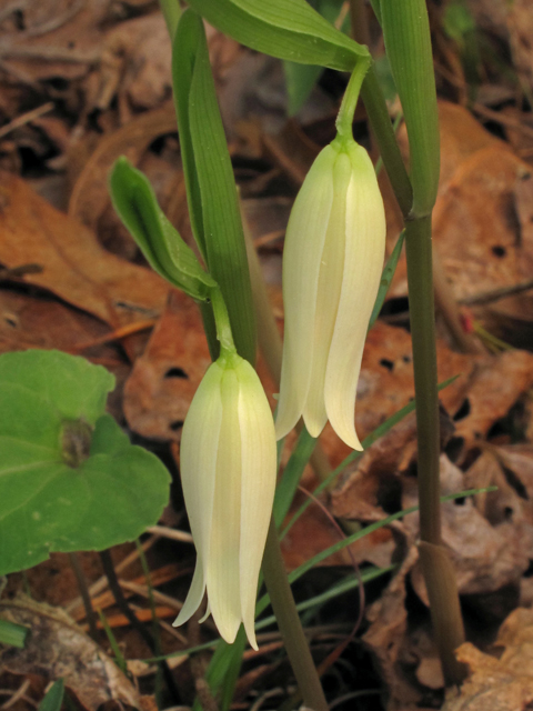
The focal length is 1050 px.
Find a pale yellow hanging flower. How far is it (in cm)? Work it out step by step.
Location: (329, 290)
Edges: (313, 434), (347, 139)
Span in pixels = √((347 − 313)² + (434 − 139)²) = 297 px
Real span ≈ 2.5 cm
Distance from the camera = focal length × real span ÷ span in pixels = 1050 × 2.5 ÷ 297 = 8.8 cm
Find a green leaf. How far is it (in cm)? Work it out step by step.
Location: (212, 180)
Edges: (182, 17), (252, 363)
Span in pixels = √((252 − 182)² + (363 − 17)²) = 353 px
Real span ≈ 2.9 cm
Distance from the camera = focal length × real span ÷ span in pixels = 1050 × 2.9 ÷ 353 = 8.6 cm
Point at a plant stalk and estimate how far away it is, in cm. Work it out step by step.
Location: (429, 451)
Edges: (415, 221), (449, 684)
Span in pixels = √((449 − 415)² + (684 − 221)²) = 464 px
Real span ≈ 4.6 cm
Distance from the camera = focal length × real span ÷ span in pixels = 1050 × 4.6 ÷ 464 = 10.4 cm
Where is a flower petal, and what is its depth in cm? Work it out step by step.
Location: (354, 296)
Edges: (341, 438), (365, 151)
Span in pixels = √((365 − 341)² + (438 − 151)²) = 288 px
Real span ≈ 2.4 cm
Distance from the camera = focal length × real span ÷ span in pixels = 1050 × 2.4 ÷ 288 = 8.8 cm
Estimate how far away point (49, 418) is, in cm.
12.0
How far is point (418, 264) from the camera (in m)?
0.095
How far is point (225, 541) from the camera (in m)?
0.089
